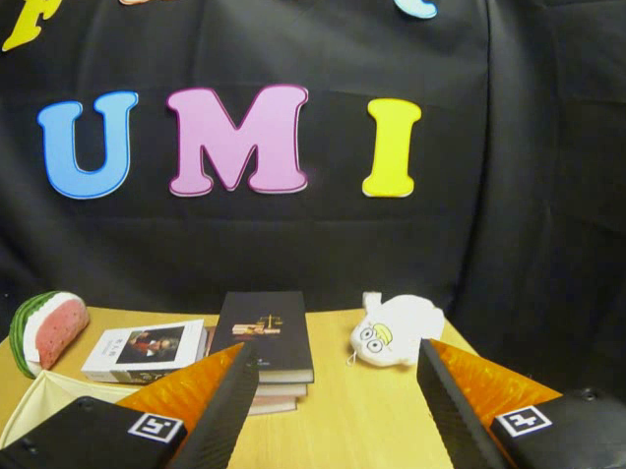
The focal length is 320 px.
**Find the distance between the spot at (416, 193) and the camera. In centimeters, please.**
Around 90.2 centimeters.

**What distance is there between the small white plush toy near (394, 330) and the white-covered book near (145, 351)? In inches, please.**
They're about 18.5 inches apart.

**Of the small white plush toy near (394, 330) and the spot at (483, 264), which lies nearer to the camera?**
The small white plush toy near (394, 330), it seems.

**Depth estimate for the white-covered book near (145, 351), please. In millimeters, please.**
Roughly 512 millimeters from the viewpoint.

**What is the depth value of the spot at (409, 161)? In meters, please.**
The depth is 0.866 meters.

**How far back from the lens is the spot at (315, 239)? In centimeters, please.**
It's roughly 87.7 centimeters from the lens.

